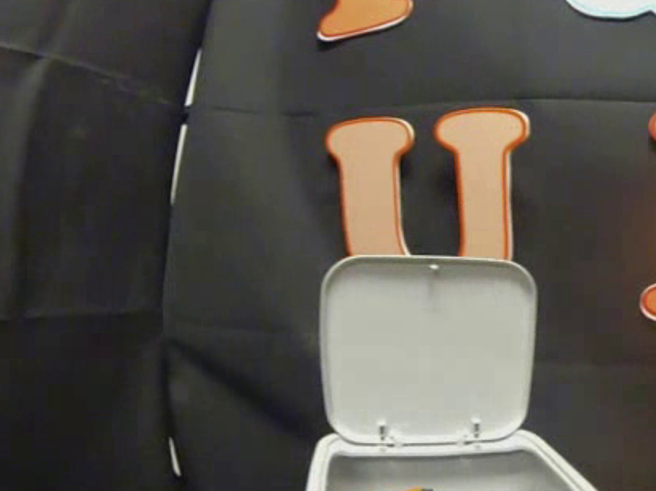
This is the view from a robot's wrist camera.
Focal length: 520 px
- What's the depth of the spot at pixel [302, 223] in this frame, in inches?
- About 35.5 in
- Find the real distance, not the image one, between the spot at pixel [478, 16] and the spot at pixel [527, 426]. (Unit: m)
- About 0.754 m
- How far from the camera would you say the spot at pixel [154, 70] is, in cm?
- About 90.0 cm
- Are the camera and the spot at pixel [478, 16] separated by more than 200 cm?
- No
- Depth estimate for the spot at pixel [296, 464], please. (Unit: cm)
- About 89.3 cm
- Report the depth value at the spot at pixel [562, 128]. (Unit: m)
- About 0.646 m
